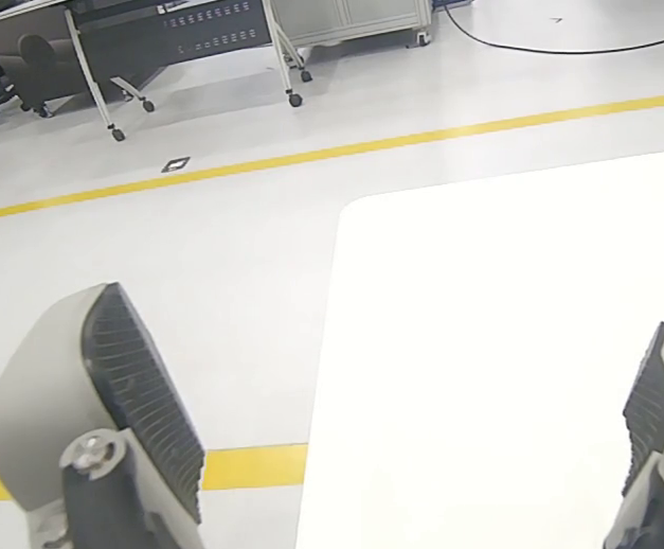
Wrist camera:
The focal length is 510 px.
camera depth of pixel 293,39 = 3.0 m
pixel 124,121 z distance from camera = 3.1 m
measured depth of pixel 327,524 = 0.3 m
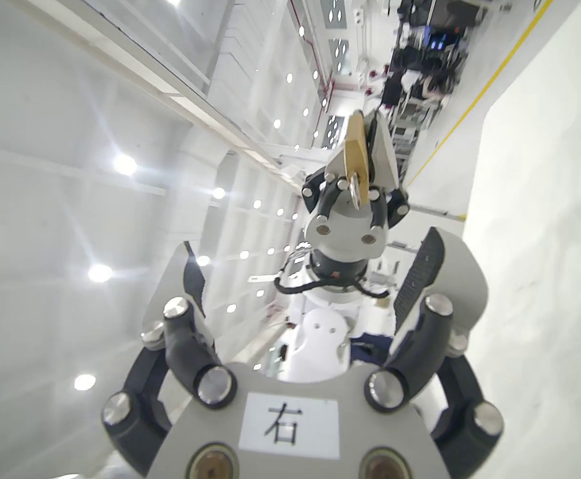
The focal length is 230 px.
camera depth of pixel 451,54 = 3.2 m
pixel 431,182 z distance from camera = 3.5 m
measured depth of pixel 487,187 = 0.4 m
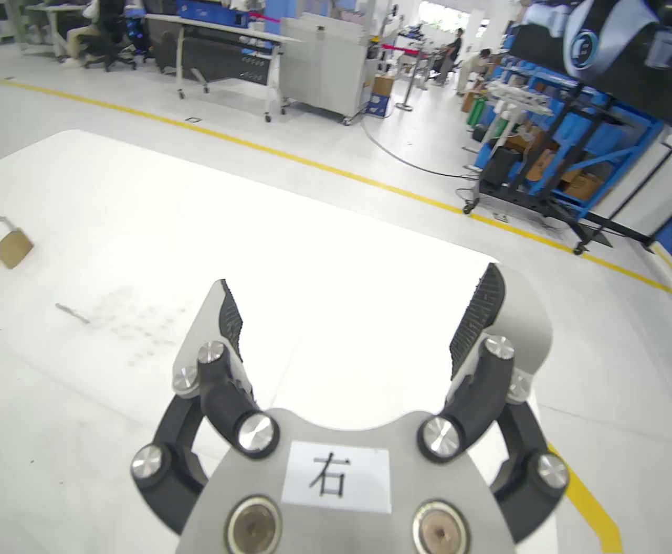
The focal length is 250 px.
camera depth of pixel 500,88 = 2.1 m
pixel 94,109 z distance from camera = 2.2 m
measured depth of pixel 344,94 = 2.7 m
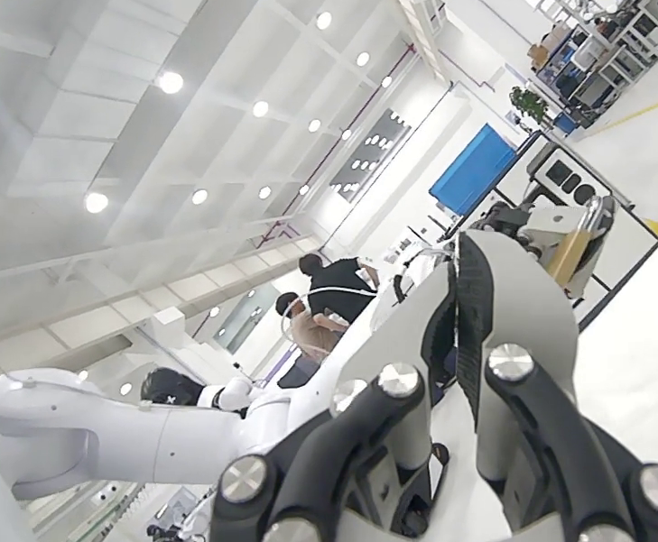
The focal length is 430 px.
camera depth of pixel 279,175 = 6.3 m
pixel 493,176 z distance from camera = 2.0 m
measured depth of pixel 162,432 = 0.6 m
